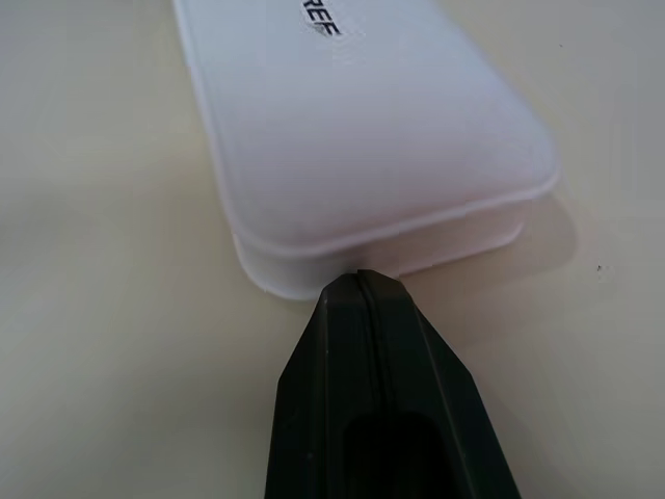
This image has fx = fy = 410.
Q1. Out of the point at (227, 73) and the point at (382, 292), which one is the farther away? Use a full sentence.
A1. Of the two, the point at (227, 73) and the point at (382, 292), the farther is the point at (227, 73).

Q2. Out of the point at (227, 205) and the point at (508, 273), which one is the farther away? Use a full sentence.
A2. Of the two, the point at (227, 205) and the point at (508, 273), the farther is the point at (508, 273).

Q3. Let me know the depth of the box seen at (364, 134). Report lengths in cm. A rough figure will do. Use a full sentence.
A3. The box seen at (364, 134) appears at a camera distance of 9cm.

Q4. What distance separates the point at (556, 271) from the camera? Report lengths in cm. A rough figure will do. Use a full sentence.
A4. The distance from the camera to the point at (556, 271) is 11cm.

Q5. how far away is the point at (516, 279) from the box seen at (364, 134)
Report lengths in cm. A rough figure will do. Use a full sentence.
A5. distance from the box seen at (364, 134) to the point at (516, 279) is roughly 6cm

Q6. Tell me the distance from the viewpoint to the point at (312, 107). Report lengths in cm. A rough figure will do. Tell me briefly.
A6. Measured from the camera, the point at (312, 107) is 10cm away.

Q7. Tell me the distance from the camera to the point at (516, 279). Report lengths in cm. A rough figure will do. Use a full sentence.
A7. From the viewpoint of this photo, the point at (516, 279) is 11cm away.

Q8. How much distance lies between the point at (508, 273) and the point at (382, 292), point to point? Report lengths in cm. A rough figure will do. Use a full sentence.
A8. The distance from the point at (508, 273) to the point at (382, 292) is 5cm.

